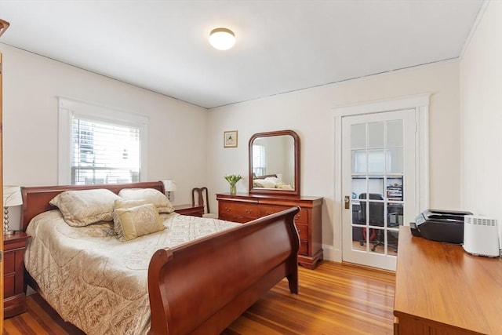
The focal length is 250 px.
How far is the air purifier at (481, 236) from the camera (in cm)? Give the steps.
Opposite edges: (480, 216), (480, 256)
True span ≈ 23.5 cm
Span in the image = 256 − 216 = 40 px
Distance = focal length × true span / span in the image = 250 × 23.5 / 40 = 146.9 cm
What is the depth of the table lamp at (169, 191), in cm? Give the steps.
Opposite edges: (167, 179), (172, 201)
True span ≈ 34.3 cm
Span in the image = √((172 − 167)² + (201 − 179)²) = 23 px
Distance = focal length × true span / span in the image = 250 × 34.3 / 23 = 372.8 cm
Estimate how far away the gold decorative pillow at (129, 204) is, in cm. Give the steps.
Opposite edges: (114, 204), (148, 202)
True span ≈ 37.3 cm
Span in the image = √((148 − 114)² + (204 − 202)²) = 34 px
Distance = focal length × true span / span in the image = 250 × 37.3 / 34 = 274.3 cm
